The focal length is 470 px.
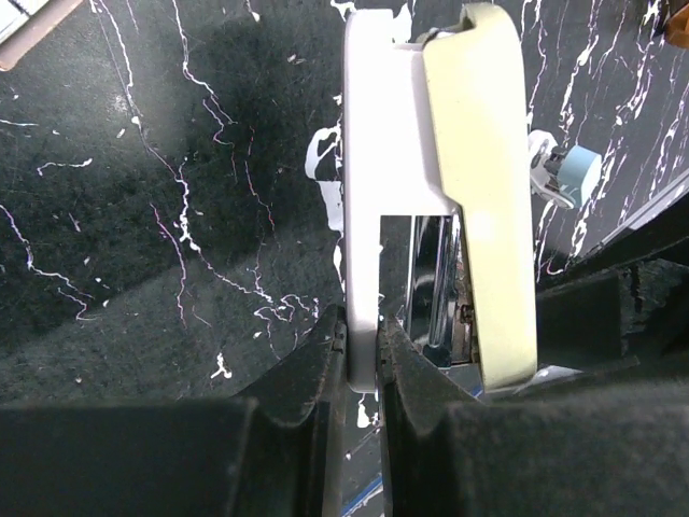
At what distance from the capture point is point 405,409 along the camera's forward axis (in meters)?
0.07

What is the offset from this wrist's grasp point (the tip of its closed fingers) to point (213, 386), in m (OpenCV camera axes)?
(-0.061, 0.035, 0.050)

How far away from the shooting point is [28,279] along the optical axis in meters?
0.14

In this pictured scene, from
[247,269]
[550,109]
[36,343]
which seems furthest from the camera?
[550,109]

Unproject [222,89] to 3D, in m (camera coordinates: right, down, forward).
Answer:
(-0.038, -0.052, 0.146)

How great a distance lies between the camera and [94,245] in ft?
0.47

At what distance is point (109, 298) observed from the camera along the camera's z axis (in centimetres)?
15.3

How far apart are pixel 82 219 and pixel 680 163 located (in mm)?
607

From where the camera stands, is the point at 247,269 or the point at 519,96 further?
the point at 247,269

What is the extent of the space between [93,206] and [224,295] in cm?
6.0

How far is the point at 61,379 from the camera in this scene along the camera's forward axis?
0.15m

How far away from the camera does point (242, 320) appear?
0.19 meters

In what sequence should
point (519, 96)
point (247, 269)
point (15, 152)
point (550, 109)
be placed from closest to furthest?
point (519, 96) < point (15, 152) < point (247, 269) < point (550, 109)

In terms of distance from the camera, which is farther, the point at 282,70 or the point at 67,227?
the point at 282,70

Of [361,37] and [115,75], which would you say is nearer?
[361,37]

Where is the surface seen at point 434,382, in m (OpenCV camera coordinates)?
(0.017, 0.023, 0.085)

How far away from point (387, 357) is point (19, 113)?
10.7 cm

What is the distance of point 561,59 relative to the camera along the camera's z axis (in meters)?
0.26

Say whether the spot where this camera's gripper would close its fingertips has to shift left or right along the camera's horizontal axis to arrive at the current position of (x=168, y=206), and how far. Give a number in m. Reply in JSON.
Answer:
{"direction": "left", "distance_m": 0.062}

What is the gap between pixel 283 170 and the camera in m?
0.17

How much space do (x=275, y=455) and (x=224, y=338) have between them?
0.521ft

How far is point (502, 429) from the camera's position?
1.25 inches

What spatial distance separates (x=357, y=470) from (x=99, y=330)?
0.23 m

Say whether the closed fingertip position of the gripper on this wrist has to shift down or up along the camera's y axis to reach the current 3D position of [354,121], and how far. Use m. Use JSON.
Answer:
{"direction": "up", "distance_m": 0.049}

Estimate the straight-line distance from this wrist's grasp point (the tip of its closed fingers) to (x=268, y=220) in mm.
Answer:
57

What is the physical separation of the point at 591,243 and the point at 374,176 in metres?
0.40

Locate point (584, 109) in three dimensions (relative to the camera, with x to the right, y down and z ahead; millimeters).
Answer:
(161, -100, 303)
